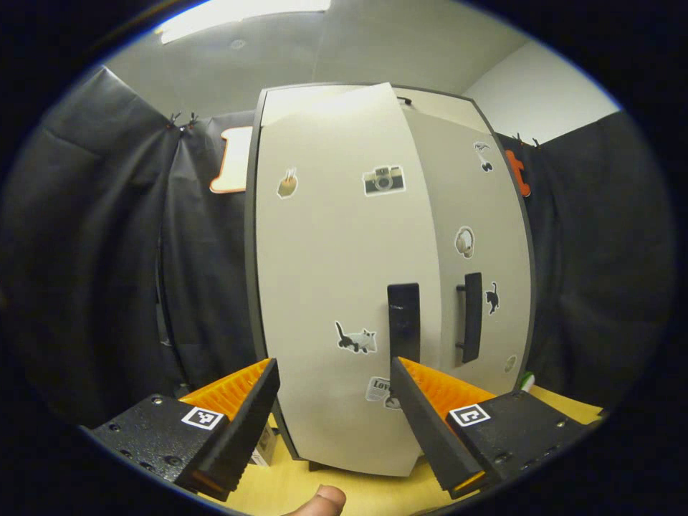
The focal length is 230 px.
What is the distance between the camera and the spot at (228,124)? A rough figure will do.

The camera is 67 cm from the spot at (228,124).

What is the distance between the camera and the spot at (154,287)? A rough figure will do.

The camera is 55 cm from the spot at (154,287).

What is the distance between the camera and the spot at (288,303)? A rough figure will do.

The camera is 31 cm from the spot at (288,303).

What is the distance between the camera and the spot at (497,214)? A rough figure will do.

The camera is 35 cm from the spot at (497,214).

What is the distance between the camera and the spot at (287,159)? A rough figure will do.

The camera is 33 cm from the spot at (287,159).

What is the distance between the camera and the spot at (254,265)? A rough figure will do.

The camera is 32 cm from the spot at (254,265).

